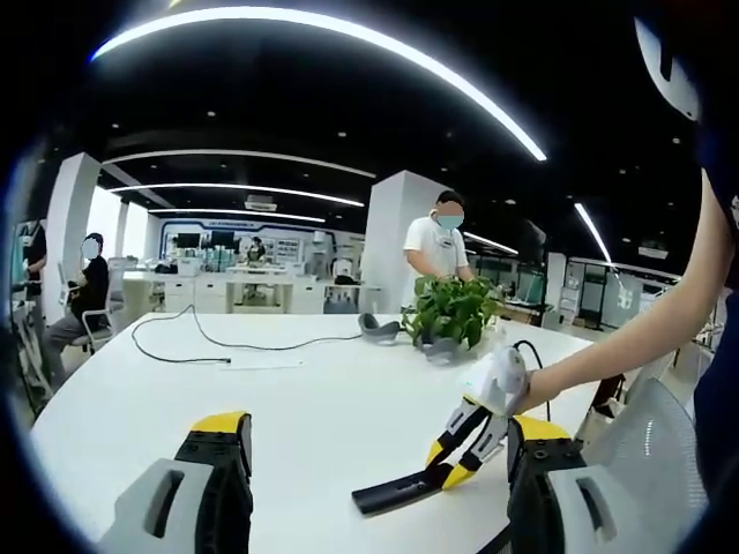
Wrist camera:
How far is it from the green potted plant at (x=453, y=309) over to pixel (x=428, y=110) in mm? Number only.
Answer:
2176
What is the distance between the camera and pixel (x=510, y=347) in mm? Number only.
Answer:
234
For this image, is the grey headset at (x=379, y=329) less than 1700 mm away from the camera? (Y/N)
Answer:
Y
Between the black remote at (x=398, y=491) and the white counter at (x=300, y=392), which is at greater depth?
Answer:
white counter
